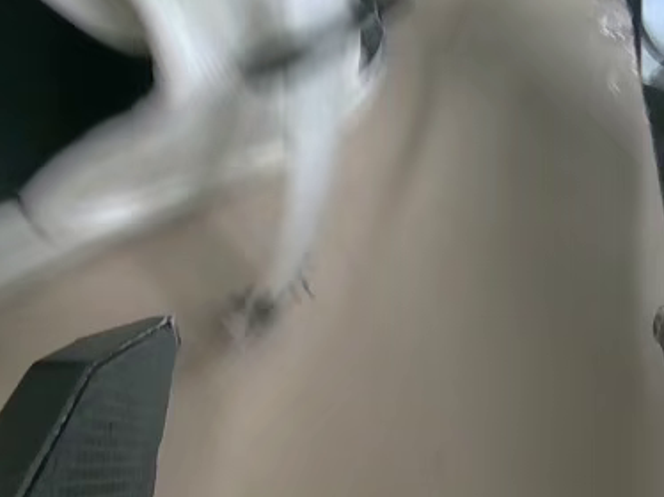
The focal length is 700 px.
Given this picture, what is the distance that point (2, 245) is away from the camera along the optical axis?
0.478 feet

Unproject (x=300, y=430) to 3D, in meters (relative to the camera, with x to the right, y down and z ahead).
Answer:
(-0.007, 0.041, 0.157)

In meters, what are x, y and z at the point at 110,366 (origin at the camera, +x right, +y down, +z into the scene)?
(-0.025, 0.013, 0.078)

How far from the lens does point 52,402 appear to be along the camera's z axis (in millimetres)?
69

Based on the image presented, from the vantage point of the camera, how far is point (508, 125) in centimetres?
27.9

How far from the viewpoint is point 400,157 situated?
23.5 centimetres

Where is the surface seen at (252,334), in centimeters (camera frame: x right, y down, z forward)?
(-1.8, 2.0, 16.6)

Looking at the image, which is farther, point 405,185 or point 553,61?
point 553,61

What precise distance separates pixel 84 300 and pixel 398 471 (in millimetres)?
81

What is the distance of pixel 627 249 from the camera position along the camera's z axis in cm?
26.7

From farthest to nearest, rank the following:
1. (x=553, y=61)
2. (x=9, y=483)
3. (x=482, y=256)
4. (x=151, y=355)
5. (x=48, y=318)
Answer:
1. (x=553, y=61)
2. (x=482, y=256)
3. (x=48, y=318)
4. (x=151, y=355)
5. (x=9, y=483)

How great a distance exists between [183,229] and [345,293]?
0.045 m

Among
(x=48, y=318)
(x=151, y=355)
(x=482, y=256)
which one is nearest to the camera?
(x=151, y=355)

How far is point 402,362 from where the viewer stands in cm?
18.2

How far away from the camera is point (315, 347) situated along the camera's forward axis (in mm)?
172

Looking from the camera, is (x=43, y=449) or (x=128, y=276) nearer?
(x=43, y=449)

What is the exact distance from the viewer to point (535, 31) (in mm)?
344

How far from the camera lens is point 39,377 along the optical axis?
74mm

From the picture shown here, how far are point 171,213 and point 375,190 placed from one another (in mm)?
71

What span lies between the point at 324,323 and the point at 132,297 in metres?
0.048

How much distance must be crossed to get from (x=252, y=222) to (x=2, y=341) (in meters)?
0.070

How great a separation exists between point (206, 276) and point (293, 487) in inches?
2.12

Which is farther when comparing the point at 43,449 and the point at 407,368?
the point at 407,368
